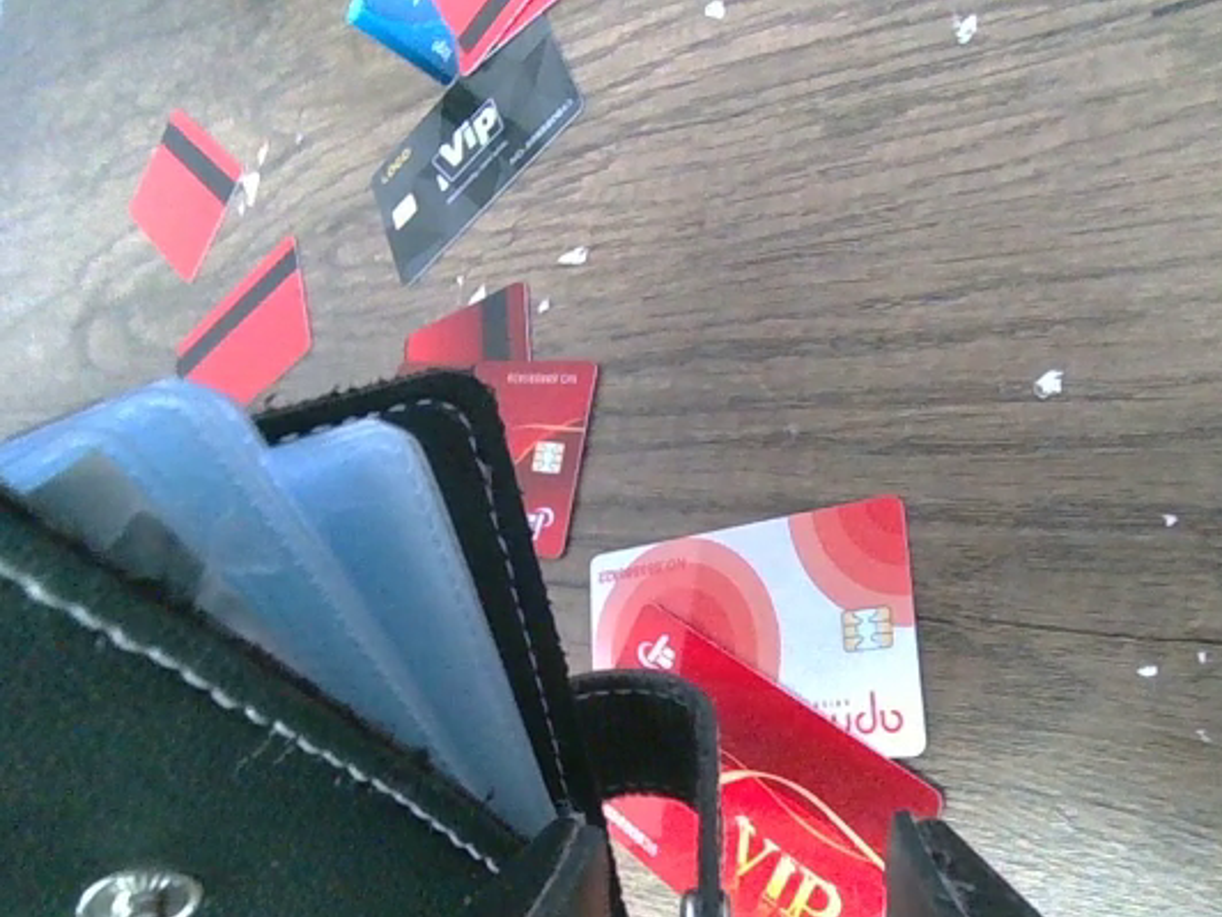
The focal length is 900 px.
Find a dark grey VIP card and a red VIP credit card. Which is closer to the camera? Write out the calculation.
Dark grey VIP card: at (472, 148), depth ≈ 28.6 cm
Red VIP credit card: at (795, 849), depth ≈ 18.9 cm
Compare the depths: 18.9 < 28.6
Answer: red VIP credit card
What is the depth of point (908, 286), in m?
0.195
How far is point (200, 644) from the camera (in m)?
0.065
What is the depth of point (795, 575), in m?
0.199
